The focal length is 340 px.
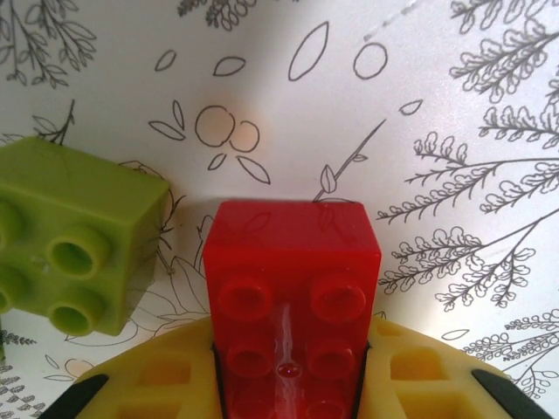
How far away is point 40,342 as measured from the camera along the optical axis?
0.350 ft

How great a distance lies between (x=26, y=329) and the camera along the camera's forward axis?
0.342ft

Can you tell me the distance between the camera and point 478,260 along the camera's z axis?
0.080 meters

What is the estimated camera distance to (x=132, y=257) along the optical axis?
6.5cm

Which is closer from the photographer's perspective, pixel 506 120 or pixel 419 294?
pixel 506 120

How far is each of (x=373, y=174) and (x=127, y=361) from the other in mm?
64

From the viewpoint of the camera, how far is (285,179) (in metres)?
0.074

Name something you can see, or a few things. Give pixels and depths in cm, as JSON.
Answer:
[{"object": "green brick", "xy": [74, 236], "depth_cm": 5.7}, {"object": "red brick", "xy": [293, 287], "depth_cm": 6.5}]

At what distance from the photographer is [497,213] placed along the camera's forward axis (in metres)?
0.074

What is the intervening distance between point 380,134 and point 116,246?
0.179ft

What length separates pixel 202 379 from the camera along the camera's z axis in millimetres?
64

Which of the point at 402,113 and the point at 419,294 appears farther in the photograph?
the point at 419,294

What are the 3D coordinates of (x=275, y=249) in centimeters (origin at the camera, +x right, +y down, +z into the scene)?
(-0.1, 0.7, 6.2)

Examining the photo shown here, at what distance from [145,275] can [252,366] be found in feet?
0.107

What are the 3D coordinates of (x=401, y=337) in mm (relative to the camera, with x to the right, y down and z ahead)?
(27, 29, 77)

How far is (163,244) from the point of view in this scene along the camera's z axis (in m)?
0.085

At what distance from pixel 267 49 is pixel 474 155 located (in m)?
0.046

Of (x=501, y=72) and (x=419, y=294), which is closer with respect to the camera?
(x=501, y=72)
